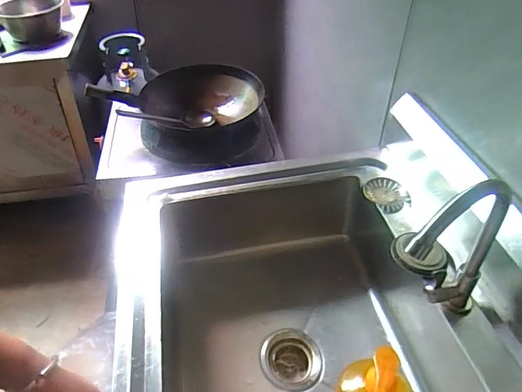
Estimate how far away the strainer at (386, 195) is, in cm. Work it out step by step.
Endpoints: (369, 179), (402, 208)
Real span ≈ 8.5 cm
Span in pixels = √((402 - 369)² + (208 - 179)²) = 44 px
Focal length ≈ 420 px
Depth = focal length × real span / span in pixels = 420 × 8.5 / 44 = 81.1 cm
